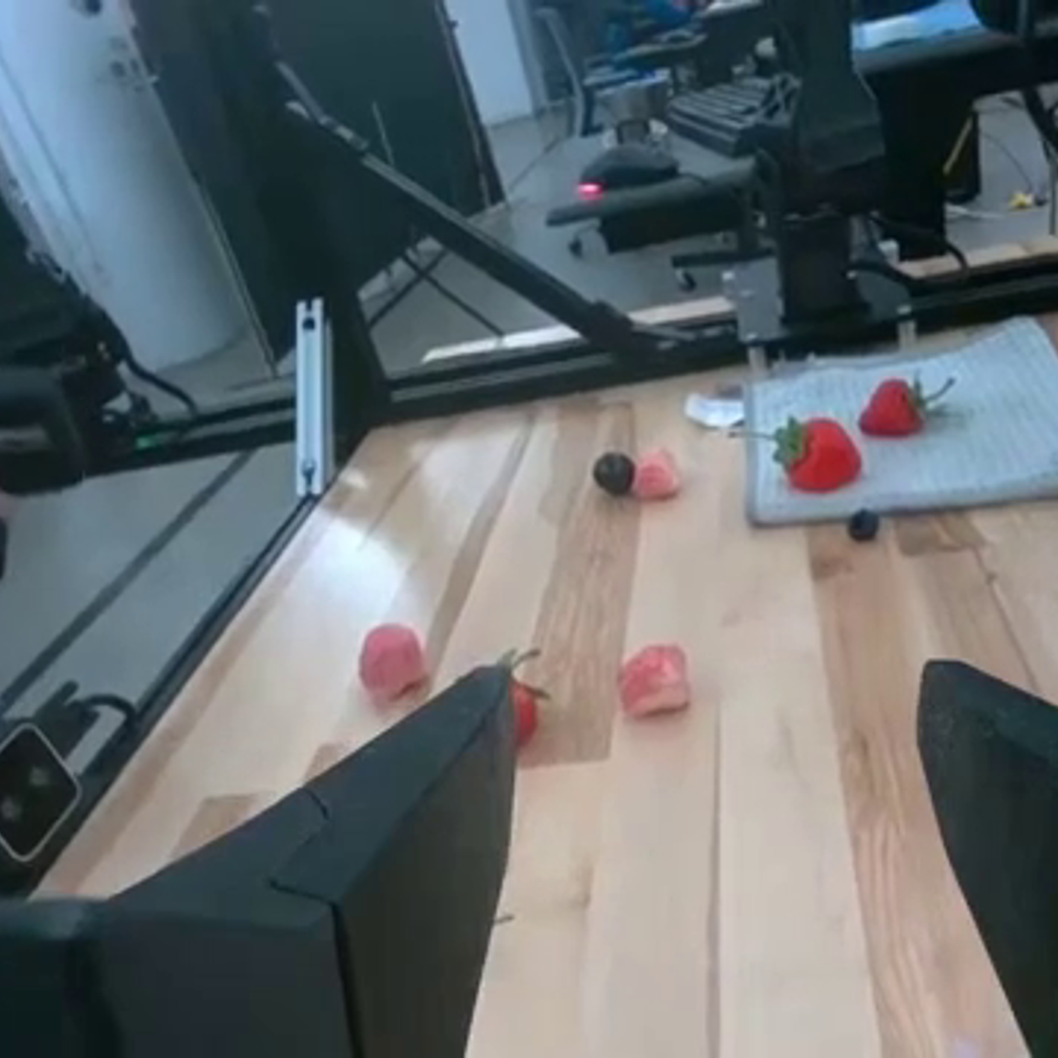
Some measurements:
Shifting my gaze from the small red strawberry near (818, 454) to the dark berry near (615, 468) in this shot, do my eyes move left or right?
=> Left.
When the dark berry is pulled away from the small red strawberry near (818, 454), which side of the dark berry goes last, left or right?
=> Right.
